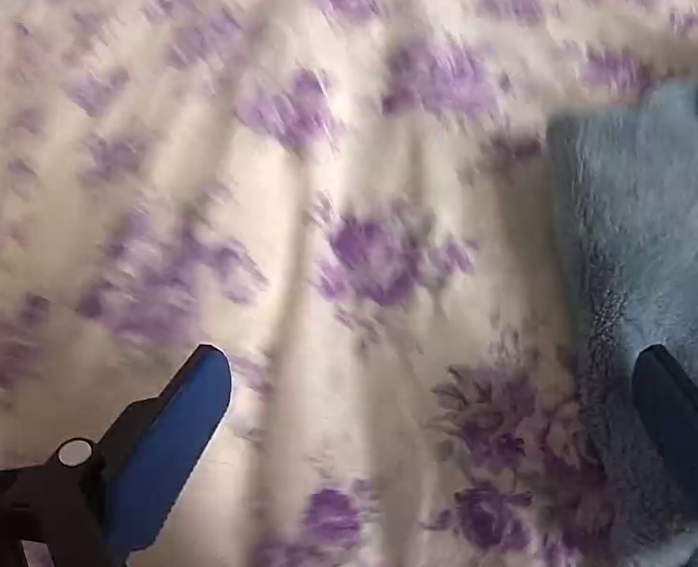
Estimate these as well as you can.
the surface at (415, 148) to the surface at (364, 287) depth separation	2.5 centimetres
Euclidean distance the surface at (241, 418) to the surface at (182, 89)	17.9 centimetres
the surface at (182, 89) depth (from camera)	23.4 centimetres
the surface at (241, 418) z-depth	13.9 centimetres
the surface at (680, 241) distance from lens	11.2 centimetres
